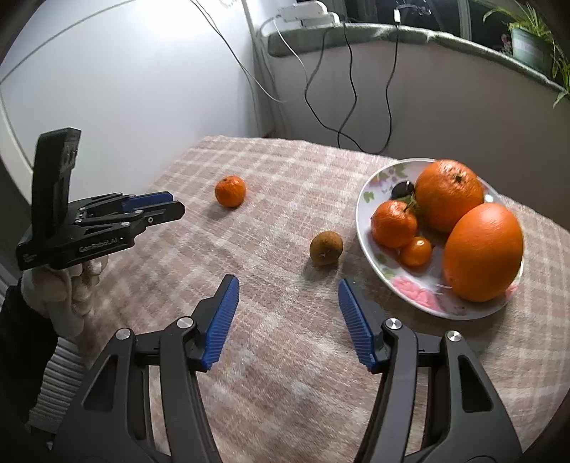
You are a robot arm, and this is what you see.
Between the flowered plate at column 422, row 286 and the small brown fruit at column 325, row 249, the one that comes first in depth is the flowered plate.
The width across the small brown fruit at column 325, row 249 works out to 2.8 cm.
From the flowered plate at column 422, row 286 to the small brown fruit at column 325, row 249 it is 8.5 cm.
